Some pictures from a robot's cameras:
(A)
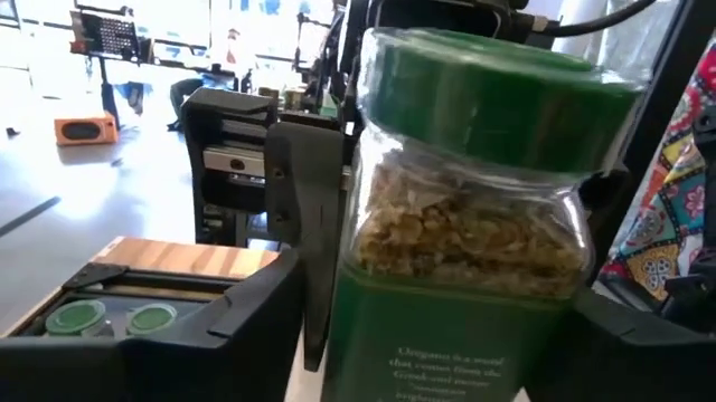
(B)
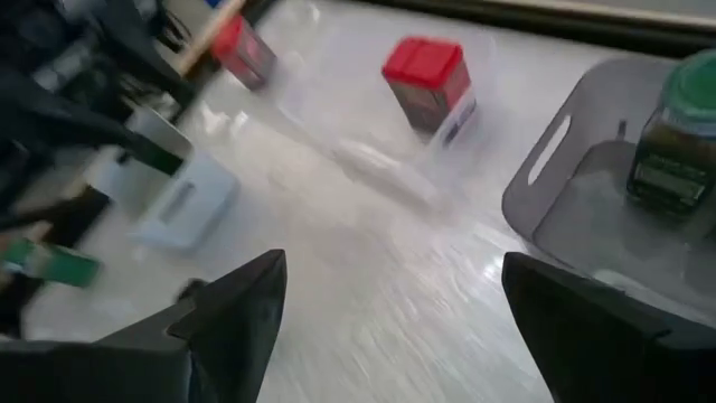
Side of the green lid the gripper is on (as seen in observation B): left
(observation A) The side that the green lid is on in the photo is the left.
